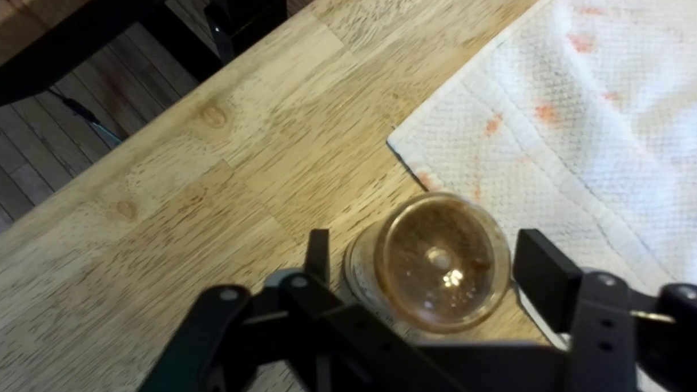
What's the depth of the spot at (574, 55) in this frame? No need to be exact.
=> 26 centimetres
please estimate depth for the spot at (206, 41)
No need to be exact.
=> 117 centimetres
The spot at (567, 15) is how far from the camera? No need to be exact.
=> 26 centimetres
